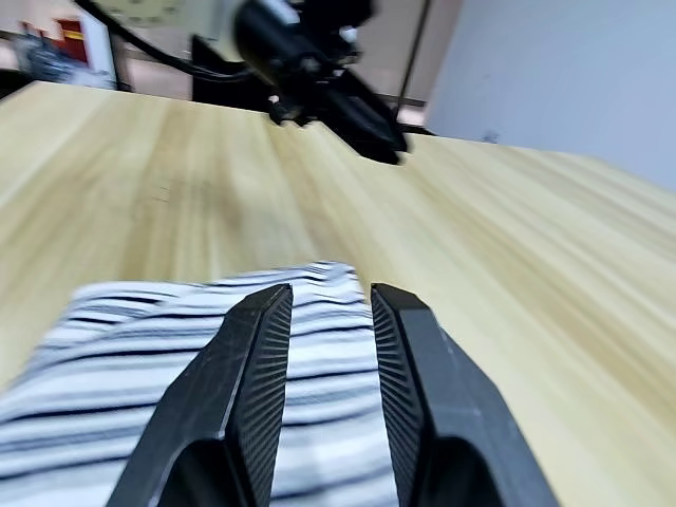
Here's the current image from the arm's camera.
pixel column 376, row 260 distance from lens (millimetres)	267
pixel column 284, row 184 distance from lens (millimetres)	352
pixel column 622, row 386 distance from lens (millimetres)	202
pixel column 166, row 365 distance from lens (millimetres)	151
